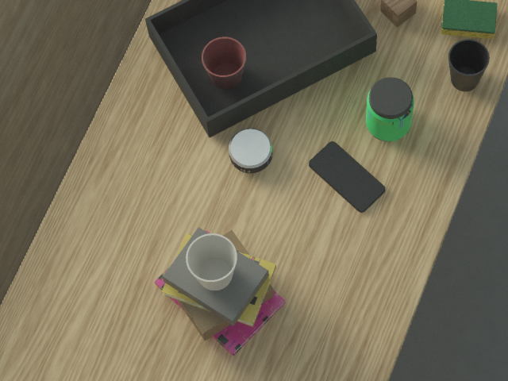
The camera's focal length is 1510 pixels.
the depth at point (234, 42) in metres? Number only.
2.96

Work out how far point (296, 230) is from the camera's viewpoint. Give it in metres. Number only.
2.89

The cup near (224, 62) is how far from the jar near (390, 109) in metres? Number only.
0.38

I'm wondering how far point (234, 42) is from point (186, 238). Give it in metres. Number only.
0.42

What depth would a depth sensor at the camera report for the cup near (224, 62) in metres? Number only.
3.02

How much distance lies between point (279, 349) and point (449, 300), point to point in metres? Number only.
0.83

